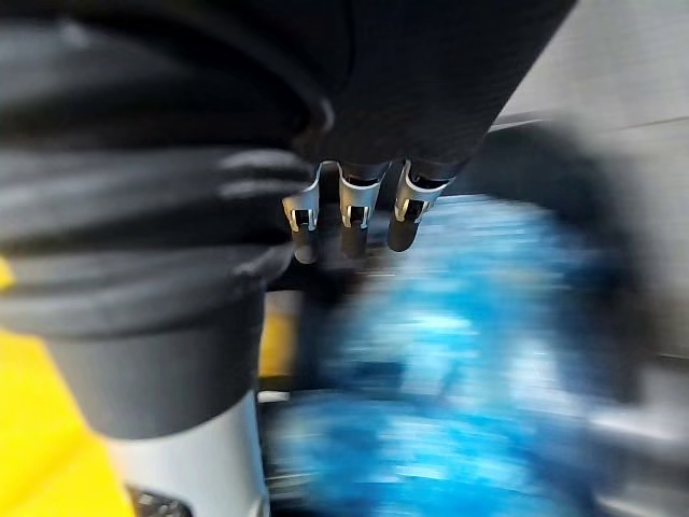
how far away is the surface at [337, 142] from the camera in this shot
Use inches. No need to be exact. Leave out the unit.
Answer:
3
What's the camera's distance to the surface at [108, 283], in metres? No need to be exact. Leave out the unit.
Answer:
0.05
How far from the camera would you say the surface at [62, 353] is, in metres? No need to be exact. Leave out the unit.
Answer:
0.05
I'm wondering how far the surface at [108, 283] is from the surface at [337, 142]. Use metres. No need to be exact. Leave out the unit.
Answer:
0.05
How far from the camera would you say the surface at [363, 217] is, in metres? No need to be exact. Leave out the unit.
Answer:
0.15
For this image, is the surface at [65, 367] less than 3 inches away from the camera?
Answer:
Yep.
